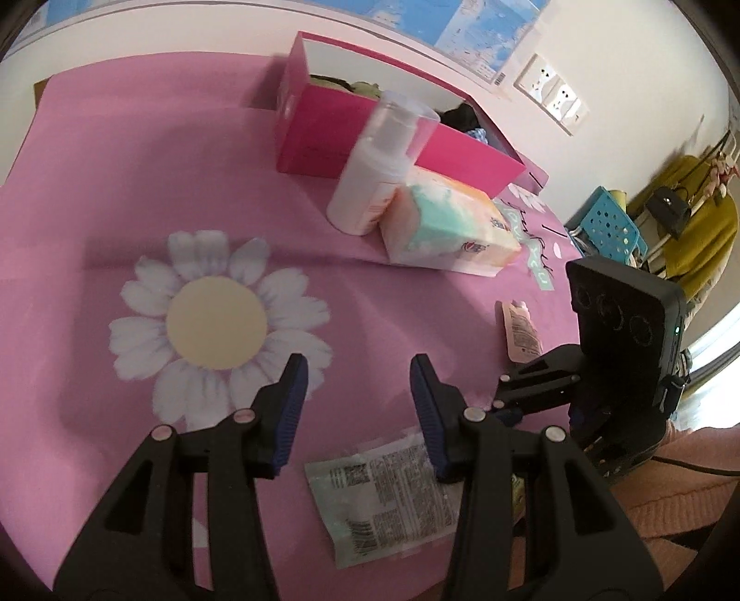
Less than 100 mm from the camera: is that where the pastel tissue pack at (444, 222) is? Yes or no?
Answer:
no
Who's closer to the camera, the surface at (409, 504) or the white pump bottle at (375, 171)?
Answer:
The surface at (409, 504) sits closer.
So how far is the pastel tissue pack at (444, 222) from the tablecloth at (139, 185)?
Answer:
The distance is about 246 mm.
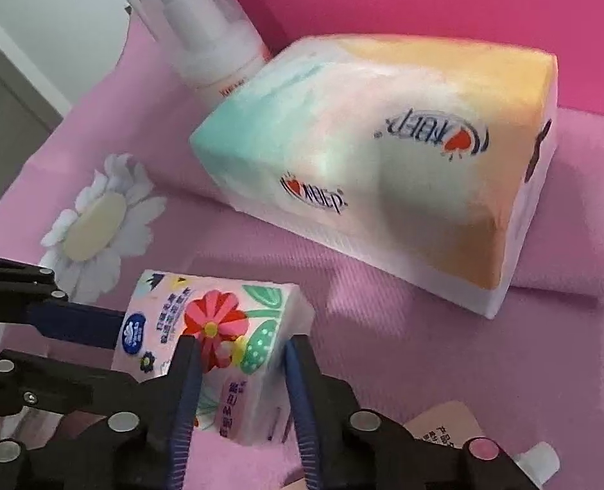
Less than 400 mm from the camera: is that where the surface at (92, 263) is? Yes or no?
Answer:
yes
Who's closer to the camera, the small tissue pack at (217, 334) or the white pump bottle at (204, 33)?
Answer:
The small tissue pack sits closer.
So how far is the small tissue pack at (217, 334) from the surface at (497, 292)?
Answer:
The distance is about 88 mm.
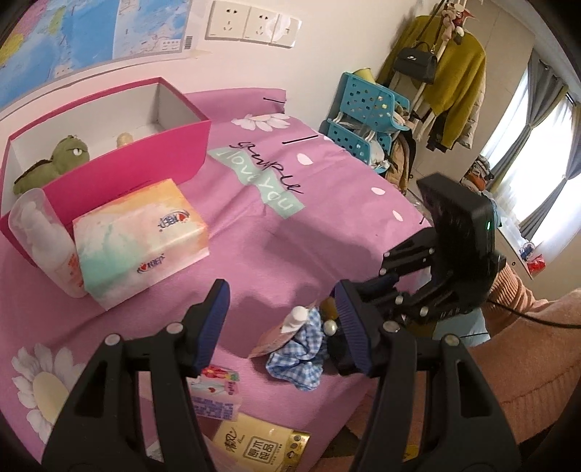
Less than 200 mm from the camera: is that where the white cap at (297, 315) is? Yes or no?
Answer:
yes
Who's closer to the camera, the pink box at (120, 171) or the surface at (126, 75)?
Answer:
The pink box at (120, 171) sits closer.
So how far is the surface at (126, 75) from the pink box at (120, 171)?
Answer:
The distance is about 225 mm.
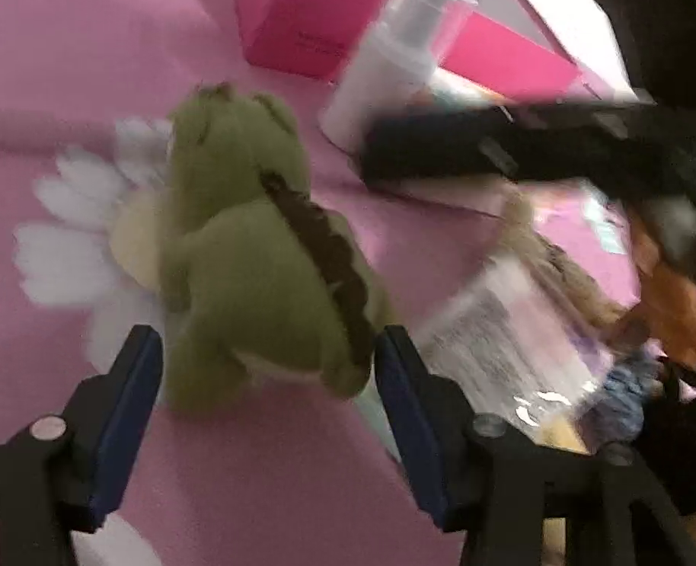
Less than 100 mm from the camera: is that where the surface at (320, 239) is? Yes or no?
Answer:
no
Who's closer to the camera, the green plush dinosaur at (257, 259) or the white lotion bottle at (386, 76)?
Answer:
The green plush dinosaur sits closer.
So how far is the pink box at (310, 0) from the white lotion bottle at (386, 76)?
Answer:
The distance is about 71 mm.
